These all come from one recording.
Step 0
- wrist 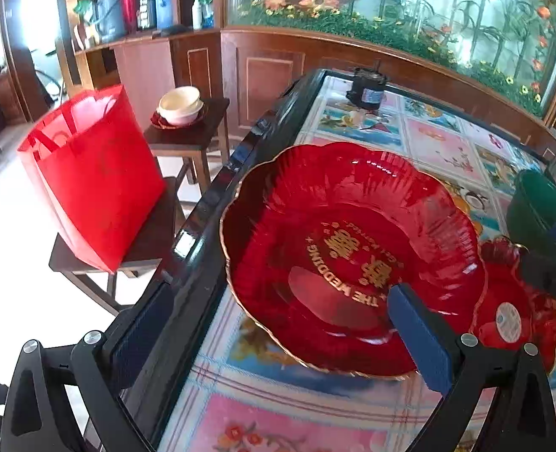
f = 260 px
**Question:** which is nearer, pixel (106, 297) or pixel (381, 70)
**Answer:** Pixel (106, 297), by the look of it.

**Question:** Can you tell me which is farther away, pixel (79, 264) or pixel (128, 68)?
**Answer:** pixel (128, 68)

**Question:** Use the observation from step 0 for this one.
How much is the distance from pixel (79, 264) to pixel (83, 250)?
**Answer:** I get 126 millimetres.

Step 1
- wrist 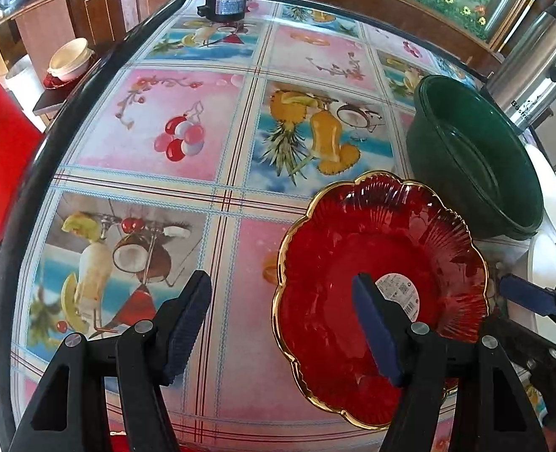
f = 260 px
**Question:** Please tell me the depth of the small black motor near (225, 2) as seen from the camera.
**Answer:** About 238 millimetres.

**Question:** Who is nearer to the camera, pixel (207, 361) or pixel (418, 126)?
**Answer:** That's pixel (207, 361).

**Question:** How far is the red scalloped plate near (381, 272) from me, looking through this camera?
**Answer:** 164 millimetres, roughly.

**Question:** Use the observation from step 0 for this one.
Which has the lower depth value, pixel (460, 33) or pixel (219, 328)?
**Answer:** The closer one is pixel (219, 328).

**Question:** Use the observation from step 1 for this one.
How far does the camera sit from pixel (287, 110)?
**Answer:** 209 millimetres, roughly.

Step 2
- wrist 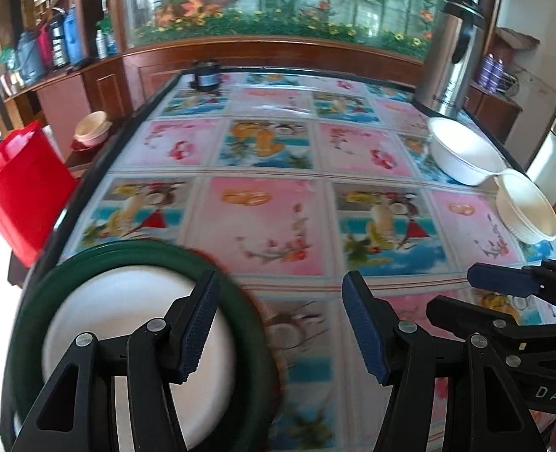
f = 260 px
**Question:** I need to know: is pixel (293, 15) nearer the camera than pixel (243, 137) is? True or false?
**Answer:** False

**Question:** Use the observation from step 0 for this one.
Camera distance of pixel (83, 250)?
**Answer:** Maybe 398 millimetres.

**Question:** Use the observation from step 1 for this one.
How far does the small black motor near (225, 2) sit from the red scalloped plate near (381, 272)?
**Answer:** They're about 356 millimetres apart.

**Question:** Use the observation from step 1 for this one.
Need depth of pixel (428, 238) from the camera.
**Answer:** Its depth is about 170 millimetres.

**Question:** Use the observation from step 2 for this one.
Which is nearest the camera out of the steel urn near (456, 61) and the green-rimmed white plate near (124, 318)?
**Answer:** Should be the green-rimmed white plate.

